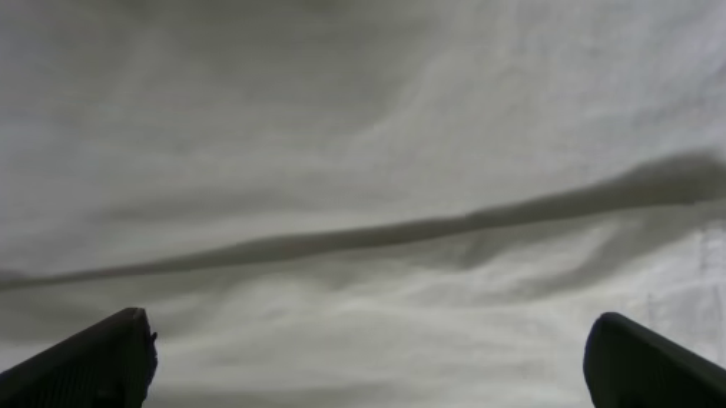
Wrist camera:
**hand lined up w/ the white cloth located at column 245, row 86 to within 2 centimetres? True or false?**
False

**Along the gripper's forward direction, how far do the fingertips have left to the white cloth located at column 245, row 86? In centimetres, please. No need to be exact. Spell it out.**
Eleven centimetres

